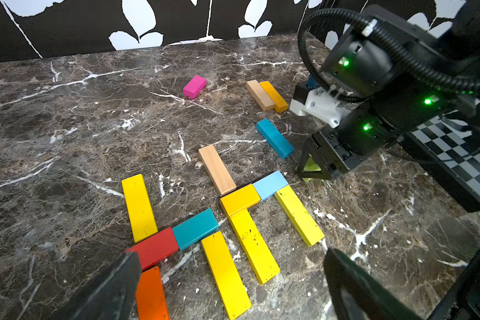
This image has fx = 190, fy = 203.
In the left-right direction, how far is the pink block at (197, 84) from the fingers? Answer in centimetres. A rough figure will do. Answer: left: 7
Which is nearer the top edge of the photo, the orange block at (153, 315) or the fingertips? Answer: the fingertips
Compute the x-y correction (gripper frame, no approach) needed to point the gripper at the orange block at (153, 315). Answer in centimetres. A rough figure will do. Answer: left: 8, down: 16
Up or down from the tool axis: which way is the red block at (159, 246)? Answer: down
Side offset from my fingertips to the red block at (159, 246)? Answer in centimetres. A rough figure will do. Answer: left: 9
